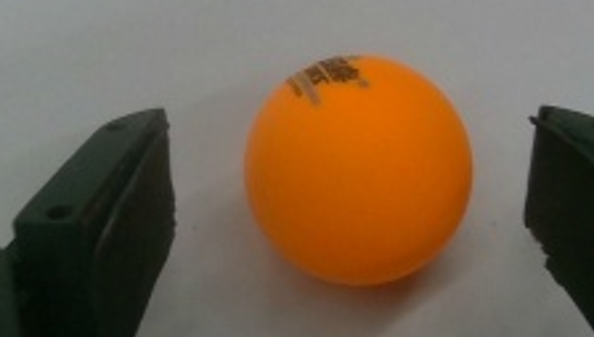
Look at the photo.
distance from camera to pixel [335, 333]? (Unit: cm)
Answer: 11 centimeters
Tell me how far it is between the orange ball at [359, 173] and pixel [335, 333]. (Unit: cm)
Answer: 4 centimeters
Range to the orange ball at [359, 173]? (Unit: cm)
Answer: 9 centimeters
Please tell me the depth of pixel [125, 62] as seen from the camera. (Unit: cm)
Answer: 13 centimeters
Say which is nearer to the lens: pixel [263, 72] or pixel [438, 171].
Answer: pixel [438, 171]
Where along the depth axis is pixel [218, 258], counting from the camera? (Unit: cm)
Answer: 12 centimeters
